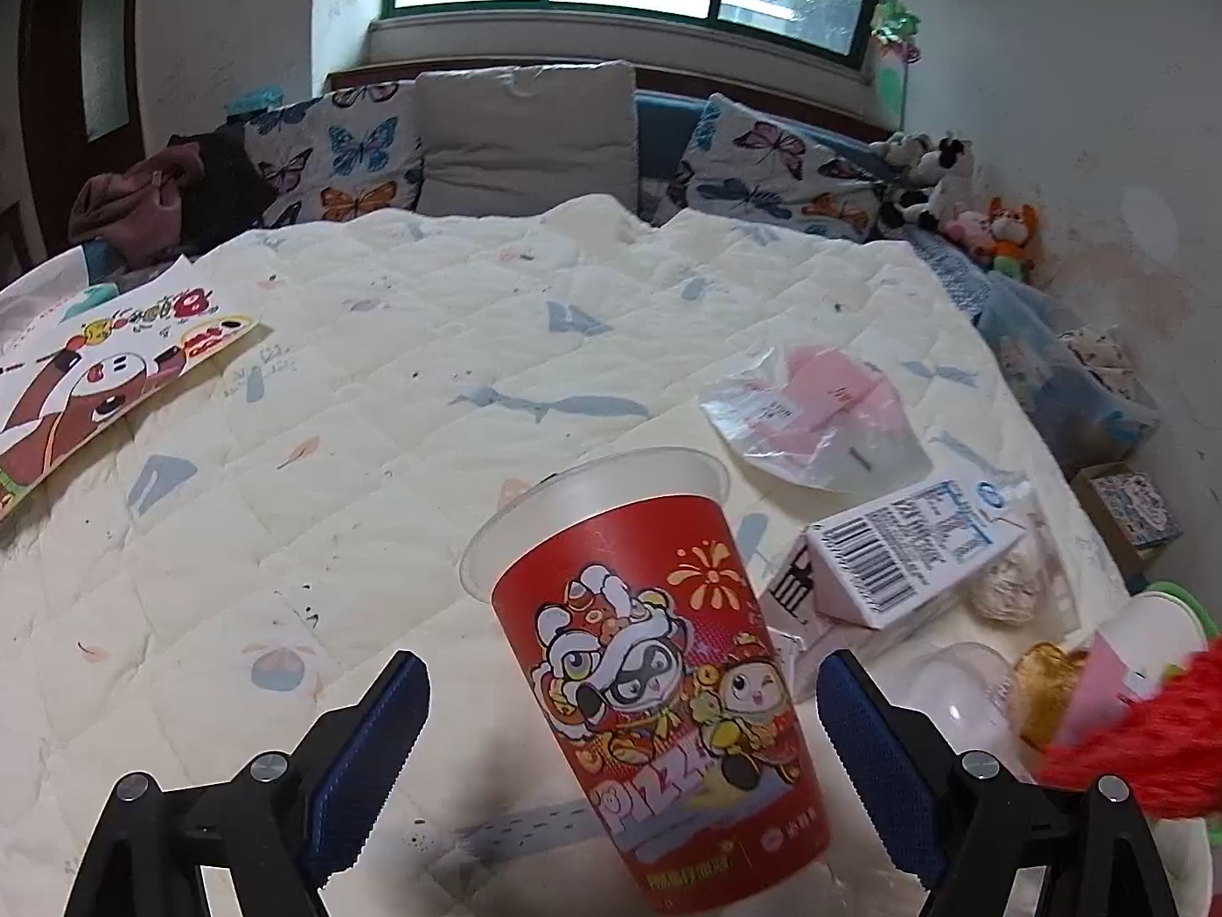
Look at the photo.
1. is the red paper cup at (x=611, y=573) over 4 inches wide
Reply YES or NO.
NO
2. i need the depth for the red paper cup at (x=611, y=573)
12.9 centimeters
